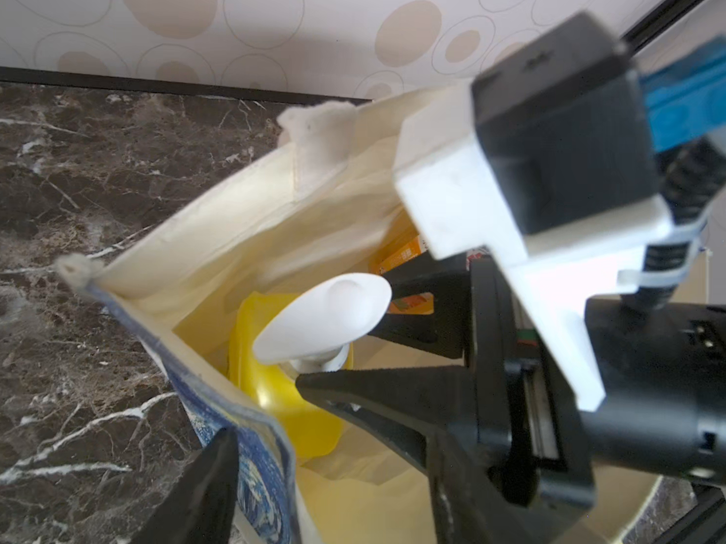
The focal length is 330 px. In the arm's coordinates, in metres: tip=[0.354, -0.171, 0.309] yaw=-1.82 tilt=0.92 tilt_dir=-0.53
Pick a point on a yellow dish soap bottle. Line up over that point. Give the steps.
Yellow dish soap bottle: at (294, 333)
Where the gripper would land: (238, 417)
Offset right in the picture ≈ -0.006 m (measured parallel to the ground, though from here the point appears right of the landing spot)
Offset up in the picture ≈ 0.035 m
Picture right, in the arm's axes = (cos(yaw), sin(yaw)) = (cos(-1.82), sin(-1.82)) = (-0.247, -0.969)
Picture up, in the arm's axes = (-sin(yaw), cos(yaw)) = (0.969, -0.247)
Move = offset right * picture right + offset up * picture up = -0.006 * (-0.247, -0.969) + 0.035 * (0.969, -0.247) = (0.035, -0.003) m
Goal = tip + move = (0.354, -0.171) + (0.035, -0.003) = (0.389, -0.174) m
Length of the move = sqrt(0.035^2 + (-0.003)^2) = 0.035 m
Already lined up (within 0.02 m)? 0.035 >= 0.02, so no
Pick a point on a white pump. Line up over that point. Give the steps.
White pump: at (337, 311)
Where the gripper would land: (238, 417)
Offset right in the picture ≈ 0.008 m
Offset up in the picture ≈ 0.041 m
Picture right, in the arm's axes = (cos(yaw), sin(yaw)) = (cos(-1.82), sin(-1.82)) = (-0.247, -0.969)
Picture up, in the arm's axes = (-sin(yaw), cos(yaw)) = (0.969, -0.247)
Move = offset right * picture right + offset up * picture up = 0.008 * (-0.247, -0.969) + 0.041 * (0.969, -0.247) = (0.038, -0.018) m
Goal = tip + move = (0.354, -0.171) + (0.038, -0.018) = (0.392, -0.189) m
Length of the move = sqrt(0.038^2 + (-0.018)^2) = 0.042 m
Already lined up (within 0.02 m)? 0.042 >= 0.02, so no
